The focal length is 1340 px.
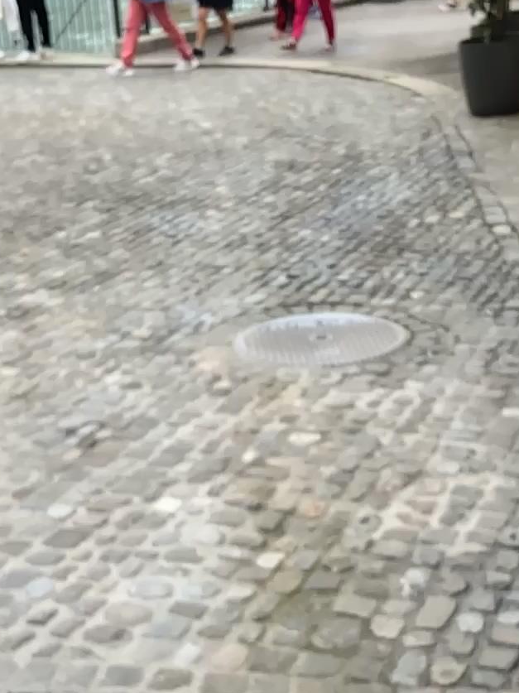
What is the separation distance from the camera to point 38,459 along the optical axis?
4.19 m

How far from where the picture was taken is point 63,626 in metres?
3.23

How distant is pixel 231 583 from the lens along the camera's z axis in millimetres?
3401

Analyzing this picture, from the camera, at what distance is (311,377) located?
15.4 feet

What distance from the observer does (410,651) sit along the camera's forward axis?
3077mm

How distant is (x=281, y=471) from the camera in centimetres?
402

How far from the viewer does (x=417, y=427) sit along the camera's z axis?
4.29m

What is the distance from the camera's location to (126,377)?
15.6ft
